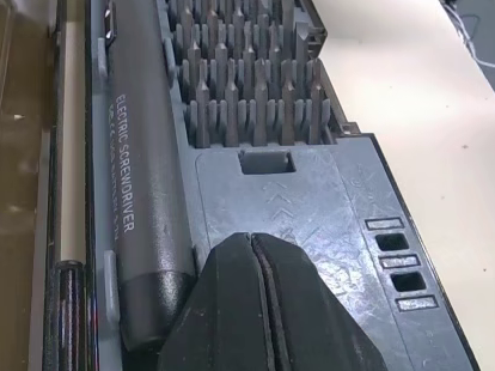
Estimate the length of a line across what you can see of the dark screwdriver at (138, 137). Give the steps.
Real size ≈ 1.5 cm
Opposite edges: (111, 139), (174, 135)
Apparent size = √((174 - 111)² + (139 - 135)²) = 63 px
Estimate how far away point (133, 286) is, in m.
0.089
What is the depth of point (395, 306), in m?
0.099
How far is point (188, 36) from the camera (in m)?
0.141
